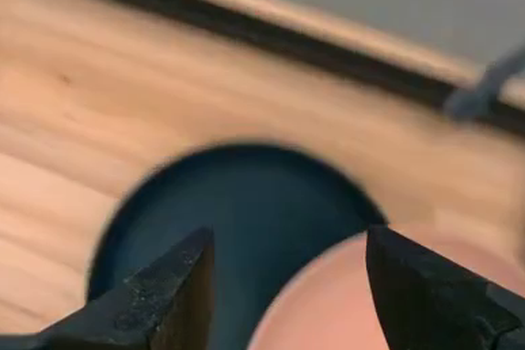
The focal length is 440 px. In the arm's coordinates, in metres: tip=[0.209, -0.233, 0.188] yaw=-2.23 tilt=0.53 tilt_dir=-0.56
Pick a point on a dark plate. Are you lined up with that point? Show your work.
Dark plate: pixel (280, 205)
Going straight down, the gripper lands at: (288, 241)
Gap right in the picture ≈ -0.005 m
Gap up in the picture ≈ 0.025 m
Picture right, in the arm's axes = (cos(yaw), sin(yaw)) = (cos(-2.23), sin(-2.23)) = (-0.612, -0.790)
Picture up, in the arm's axes = (-sin(yaw), cos(yaw)) = (0.790, -0.612)
Move = gap right × picture right + gap up × picture up = -0.005 × (-0.612, -0.790) + 0.025 × (0.790, -0.612) = (0.023, -0.011) m
Target = tip + move = (0.209, -0.233) + (0.023, -0.011) = (0.232, -0.244) m
Length of the move = √(0.023² + (-0.011)²) = 0.025 m
Lined up (within 0.02 m)? 0.025 ≥ 0.02, so no
